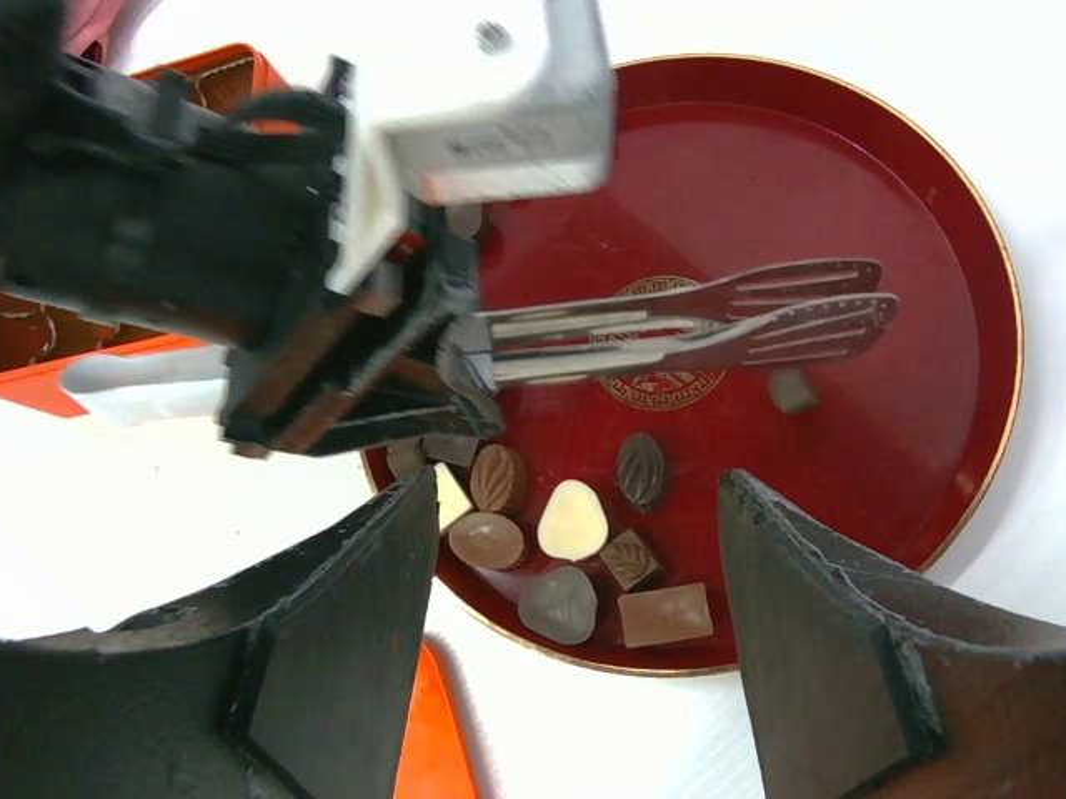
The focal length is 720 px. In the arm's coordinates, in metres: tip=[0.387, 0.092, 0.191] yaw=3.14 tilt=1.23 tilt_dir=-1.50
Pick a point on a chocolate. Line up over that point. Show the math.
Chocolate: at (662, 615)
Spot straight below the gripper: (661, 570)
Error right in the image ≈ 0.000 m
Error up in the image ≈ -0.018 m
Image right, in the arm's axes = (cos(yaw), sin(yaw)) = (cos(3.14), sin(3.14)) = (-1.000, 0.002)
Image up, in the arm's axes = (-sin(yaw), cos(yaw)) = (-0.002, -1.000)
Move = error right × image right + error up × image up = 0.000 × (-1.000, 0.002) + (-0.018) × (-0.002, -1.000) = (0.000, 0.018) m
New position = tip + move = (0.387, 0.092) + (0.000, 0.018) = (0.387, 0.110) m
Distance to move = √(0.000² + 0.018²) = 0.018 m
Lined up before moving (within 0.02 m)? 0.018 < 0.02, so yes
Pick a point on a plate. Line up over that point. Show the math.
Plate: at (775, 170)
Spot straight below the gripper: (661, 570)
Error right in the image ≈ 0.065 m
Error up in the image ≈ 0.197 m
Image right, in the arm's axes = (cos(yaw), sin(yaw)) = (cos(3.14), sin(3.14)) = (-1.000, 0.002)
Image up, in the arm's axes = (-sin(yaw), cos(yaw)) = (-0.002, -1.000)
Move = error right × image right + error up × image up = 0.065 × (-1.000, 0.002) + 0.197 × (-0.002, -1.000) = (-0.065, -0.197) m
New position = tip + move = (0.387, 0.092) + (-0.065, -0.197) = (0.322, -0.105) m
Distance to move = √((-0.065)² + (-0.197)²) = 0.207 m
Lined up before moving (within 0.02 m)? 0.207 ≥ 0.02, so no
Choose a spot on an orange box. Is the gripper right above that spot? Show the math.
Orange box: at (10, 362)
Spot straight below the gripper: (661, 570)
Error right in the image ≈ -0.353 m
Error up in the image ≈ 0.118 m
Image right, in the arm's axes = (cos(yaw), sin(yaw)) = (cos(3.14), sin(3.14)) = (-1.000, 0.002)
Image up, in the arm's axes = (-sin(yaw), cos(yaw)) = (-0.002, -1.000)
Move = error right × image right + error up × image up = -0.353 × (-1.000, 0.002) + 0.118 × (-0.002, -1.000) = (0.353, -0.119) m
New position = tip + move = (0.387, 0.092) + (0.353, -0.119) = (0.740, -0.027) m
Distance to move = √(0.353² + (-0.119)²) = 0.373 m
Lined up (within 0.02 m)? 0.373 ≥ 0.02, so no
